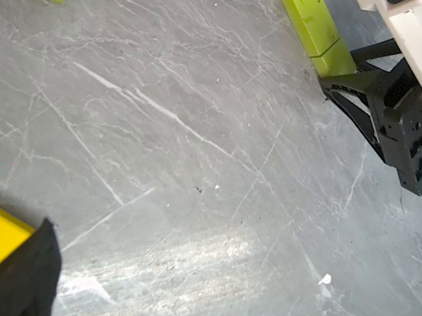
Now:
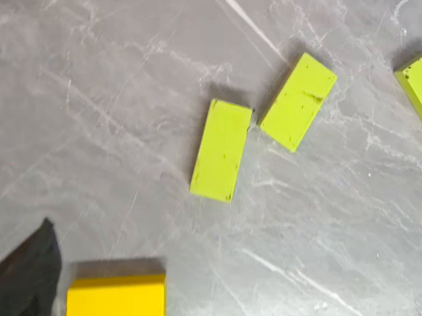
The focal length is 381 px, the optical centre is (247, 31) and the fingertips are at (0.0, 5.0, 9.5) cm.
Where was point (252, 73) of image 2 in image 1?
out of view
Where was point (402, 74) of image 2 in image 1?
out of view
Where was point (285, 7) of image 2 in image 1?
out of view
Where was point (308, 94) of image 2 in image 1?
out of view
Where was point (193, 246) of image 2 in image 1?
[8, 53]
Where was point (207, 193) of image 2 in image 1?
out of view
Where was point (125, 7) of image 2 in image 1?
out of view
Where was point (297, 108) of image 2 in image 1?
out of view
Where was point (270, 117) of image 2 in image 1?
out of view
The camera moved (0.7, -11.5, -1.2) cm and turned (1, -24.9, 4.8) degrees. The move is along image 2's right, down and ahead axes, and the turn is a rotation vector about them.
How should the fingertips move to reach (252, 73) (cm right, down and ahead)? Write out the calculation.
Match in image 1: out of view, so can't triangulate
Depth: about 28.2 cm
Right of the camera: about 0.3 cm
Down from the camera: about 2.9 cm
From the fingertips = (right, down, depth) - fingertips = (0.3, 2.9, 28.2) - (0.0, 5.0, 9.5) = (0.3, -2.1, 18.7) cm
Between the fingers? no
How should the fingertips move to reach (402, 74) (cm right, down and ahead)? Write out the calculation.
Match in image 1: out of view, so can't triangulate
Depth: about 28.0 cm
Right of the camera: about 11.4 cm
Down from the camera: about 2.9 cm
From the fingertips = (right, down, depth) - fingertips = (11.4, 2.9, 28.0) - (0.0, 5.0, 9.5) = (11.4, -2.1, 18.5) cm
Between the fingers? no
